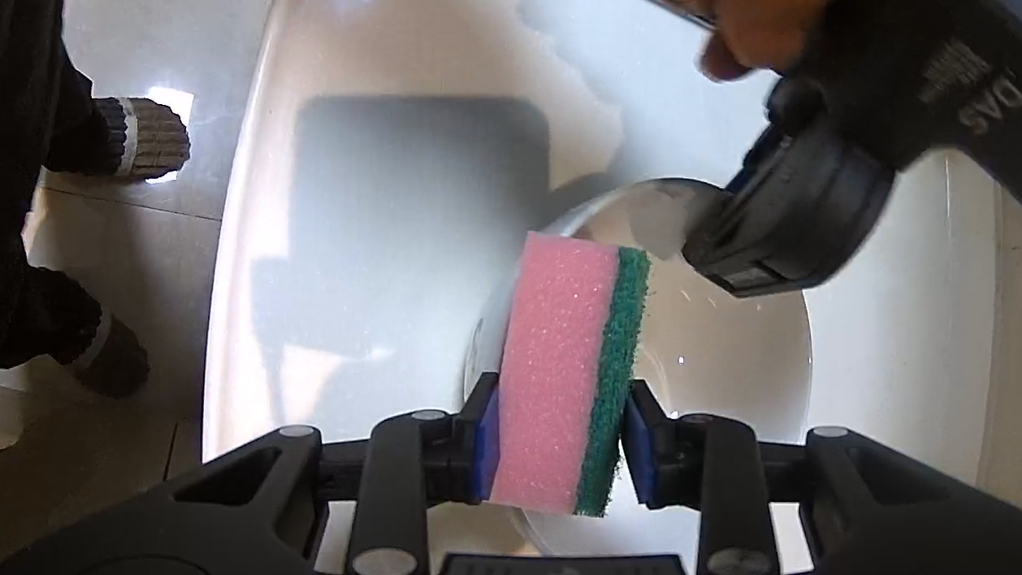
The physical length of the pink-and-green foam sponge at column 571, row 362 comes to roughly 70mm.
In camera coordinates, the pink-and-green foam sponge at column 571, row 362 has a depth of 132mm.
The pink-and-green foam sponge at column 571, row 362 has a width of 32mm.
